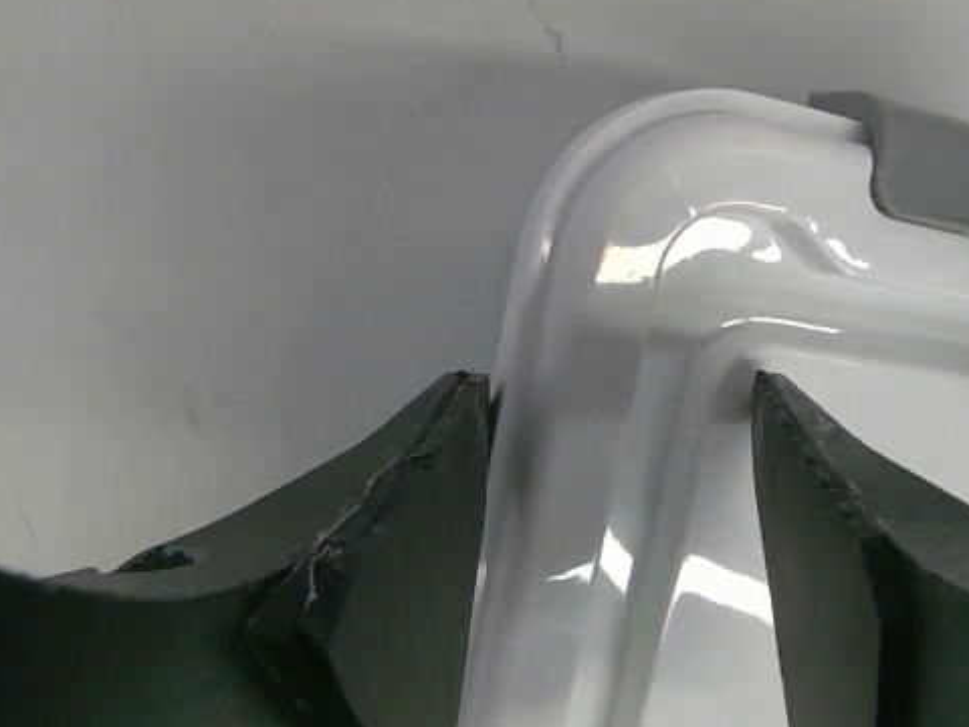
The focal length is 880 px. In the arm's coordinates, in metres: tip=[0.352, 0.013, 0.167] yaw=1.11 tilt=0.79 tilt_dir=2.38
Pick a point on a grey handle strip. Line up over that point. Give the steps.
Grey handle strip: pixel (967, 178)
Spot straight below the gripper: (605, 389)
Gap right in the image ~ 0.065 m
Gap up in the image ~ 0.036 m
Image right, in the arm's axes = (cos(yaw), sin(yaw)) = (cos(1.11), sin(1.11)) = (0.445, 0.896)
Image up, in the arm's axes = (-sin(yaw), cos(yaw)) = (-0.896, 0.445)
Move = gap right * image right + gap up * image up = 0.065 * (0.445, 0.896) + 0.036 * (-0.896, 0.445) = (-0.003, 0.074) m
Goal = tip + move = (0.352, 0.013) + (-0.003, 0.074) = (0.349, 0.087) m
Distance to move = sqrt((-0.003)**2 + 0.074**2) = 0.074 m
Lined up before the move (within 0.02 m)? 0.074 >= 0.02, so no
